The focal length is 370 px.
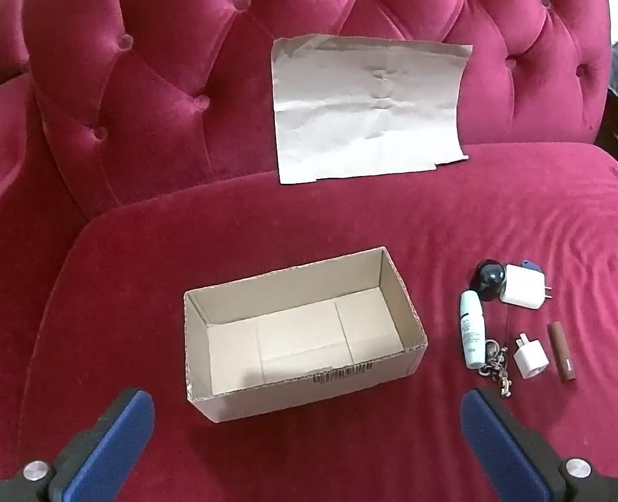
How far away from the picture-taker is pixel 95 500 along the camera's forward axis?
6.3 centimetres

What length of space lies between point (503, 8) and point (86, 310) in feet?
2.66

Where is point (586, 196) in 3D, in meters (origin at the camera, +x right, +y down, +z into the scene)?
(0.469, -0.102, 0.498)

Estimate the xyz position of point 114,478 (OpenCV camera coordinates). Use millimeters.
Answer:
(-52, 59, 75)

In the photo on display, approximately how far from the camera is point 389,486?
28.3 centimetres

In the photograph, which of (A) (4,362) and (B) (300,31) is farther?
(B) (300,31)

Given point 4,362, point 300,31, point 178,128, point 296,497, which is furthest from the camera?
point 178,128

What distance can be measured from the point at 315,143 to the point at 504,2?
43.0 cm

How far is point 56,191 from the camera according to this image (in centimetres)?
53.3

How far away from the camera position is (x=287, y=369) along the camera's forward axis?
36.9cm

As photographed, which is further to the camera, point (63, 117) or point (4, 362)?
point (63, 117)

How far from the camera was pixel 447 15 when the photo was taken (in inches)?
18.87

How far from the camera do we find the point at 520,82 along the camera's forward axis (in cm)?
56.1

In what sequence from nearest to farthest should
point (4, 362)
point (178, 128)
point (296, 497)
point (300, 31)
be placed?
point (296, 497)
point (4, 362)
point (300, 31)
point (178, 128)

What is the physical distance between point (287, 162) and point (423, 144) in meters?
0.23

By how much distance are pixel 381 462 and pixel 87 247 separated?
1.754ft

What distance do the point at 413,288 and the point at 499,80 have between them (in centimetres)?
43.3

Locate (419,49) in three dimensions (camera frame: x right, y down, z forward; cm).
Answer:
(16.1, -30.2, 47.7)

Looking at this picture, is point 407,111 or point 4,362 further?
point 407,111

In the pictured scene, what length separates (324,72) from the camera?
50.6 cm

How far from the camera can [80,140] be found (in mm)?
529

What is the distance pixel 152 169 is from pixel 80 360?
13.15 inches

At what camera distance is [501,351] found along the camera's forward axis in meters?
0.35
